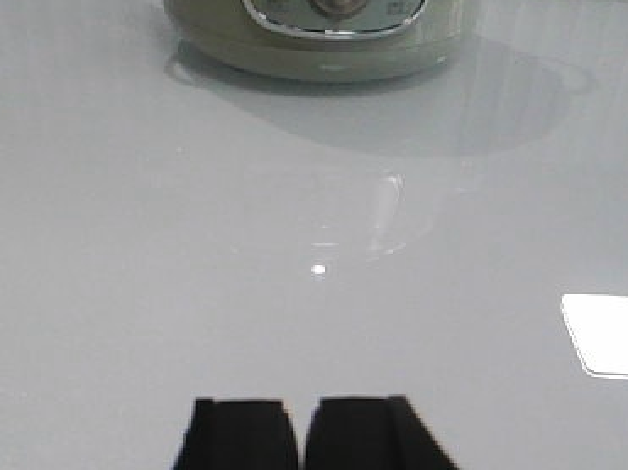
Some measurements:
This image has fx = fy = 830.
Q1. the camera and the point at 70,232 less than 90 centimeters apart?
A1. Yes

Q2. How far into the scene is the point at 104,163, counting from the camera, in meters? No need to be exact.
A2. Somewhere near 0.50 meters.

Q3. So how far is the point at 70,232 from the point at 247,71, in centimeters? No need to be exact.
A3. About 24 centimeters, straight-line.

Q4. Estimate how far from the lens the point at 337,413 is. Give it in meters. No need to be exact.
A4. Approximately 0.11 meters.

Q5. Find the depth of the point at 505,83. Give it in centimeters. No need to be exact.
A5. 64 centimeters or so.

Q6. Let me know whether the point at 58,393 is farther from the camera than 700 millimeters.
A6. No

